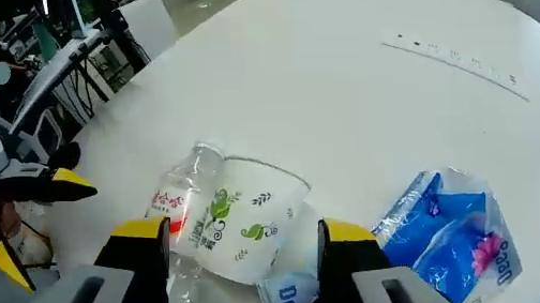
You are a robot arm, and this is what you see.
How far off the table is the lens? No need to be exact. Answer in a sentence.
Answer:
It's 7 inches up.
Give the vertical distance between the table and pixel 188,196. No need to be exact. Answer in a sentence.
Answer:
It's 2 inches up.
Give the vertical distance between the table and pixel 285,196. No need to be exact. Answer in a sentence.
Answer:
It's 2 inches up.
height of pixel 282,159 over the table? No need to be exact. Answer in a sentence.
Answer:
It's 0 inches up.
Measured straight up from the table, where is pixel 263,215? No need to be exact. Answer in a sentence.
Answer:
It's 2 inches up.
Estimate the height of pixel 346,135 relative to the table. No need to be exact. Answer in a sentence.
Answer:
It's 0 inches up.
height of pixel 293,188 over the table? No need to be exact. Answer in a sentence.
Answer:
Its height is 2 inches.
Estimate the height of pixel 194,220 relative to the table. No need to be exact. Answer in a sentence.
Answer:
It's 2 inches up.
